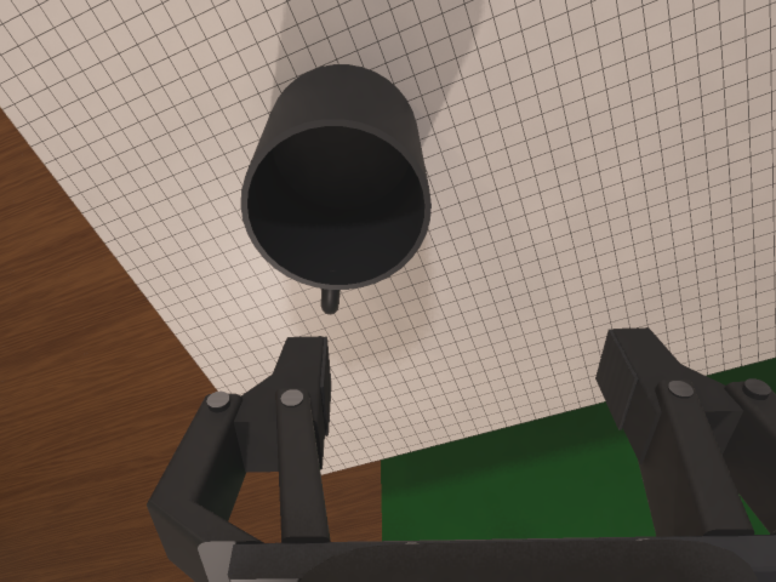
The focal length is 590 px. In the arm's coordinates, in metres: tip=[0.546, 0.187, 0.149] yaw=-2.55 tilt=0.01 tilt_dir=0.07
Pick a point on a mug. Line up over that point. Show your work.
Mug: at (337, 182)
Going straight down, the gripper lands at: (411, 89)
Gap right in the image ~ -0.043 m
Gap up in the image ~ -0.052 m
Image right, in the arm's axes = (cos(yaw), sin(yaw)) = (cos(-2.55), sin(-2.55)) = (-0.830, -0.558)
Image up, in the arm's axes = (-sin(yaw), cos(yaw)) = (0.558, -0.830)
Move = gap right * image right + gap up * image up = -0.043 * (-0.830, -0.558) + (-0.052) * (0.558, -0.830) = (0.007, 0.067) m
Goal = tip + move = (0.546, 0.187) + (0.007, 0.067) = (0.553, 0.254) m
Length of the move = sqrt(0.007**2 + 0.067**2) = 0.067 m
Lined up before moving (within 0.02 m)? 0.067 >= 0.02, so no
